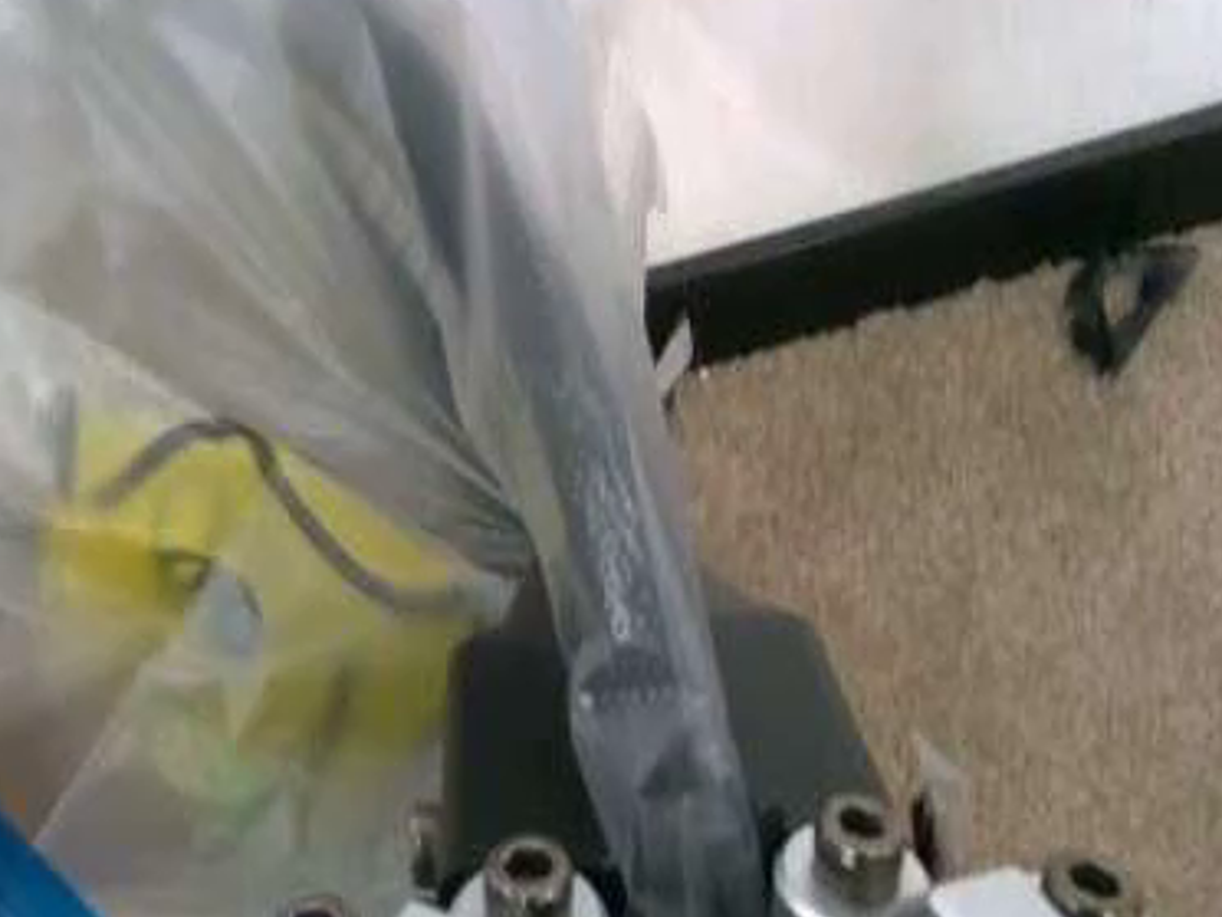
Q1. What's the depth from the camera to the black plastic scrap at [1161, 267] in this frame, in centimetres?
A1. It's about 50.9 centimetres away.

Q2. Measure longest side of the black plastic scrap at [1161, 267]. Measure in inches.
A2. 2.5 inches.

